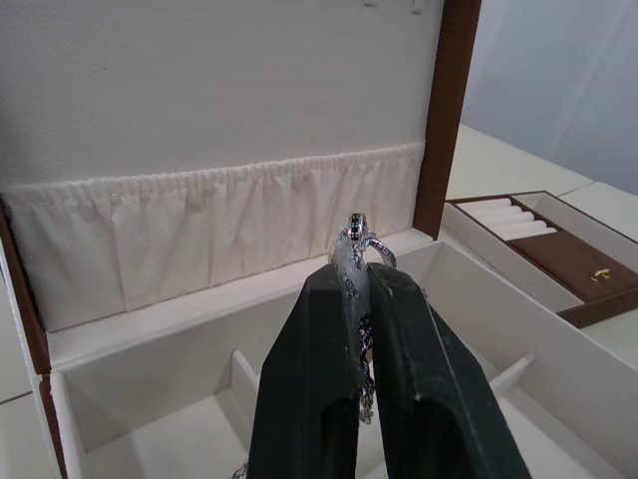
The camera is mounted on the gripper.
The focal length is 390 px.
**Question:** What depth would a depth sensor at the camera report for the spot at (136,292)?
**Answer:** 16.3 cm

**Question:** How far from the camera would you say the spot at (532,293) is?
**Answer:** 30.4 cm

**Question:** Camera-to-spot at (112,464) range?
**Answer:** 16.3 cm

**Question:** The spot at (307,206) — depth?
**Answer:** 20.5 cm

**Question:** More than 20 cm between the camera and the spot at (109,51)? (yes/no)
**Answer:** no

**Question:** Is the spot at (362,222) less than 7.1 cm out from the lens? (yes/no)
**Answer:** no

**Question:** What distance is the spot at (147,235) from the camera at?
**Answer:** 15.8 cm

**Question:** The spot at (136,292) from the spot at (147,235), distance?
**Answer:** 2.6 cm

